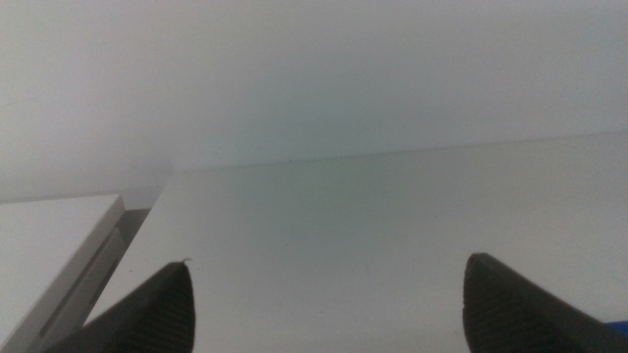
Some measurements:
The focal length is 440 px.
* **the surface at (378, 259) distance from the surface at (294, 137):** 26 cm
* **lens-to-surface at (582, 100) distance:** 62 cm
* **the surface at (294, 137) camera depth:** 63 cm
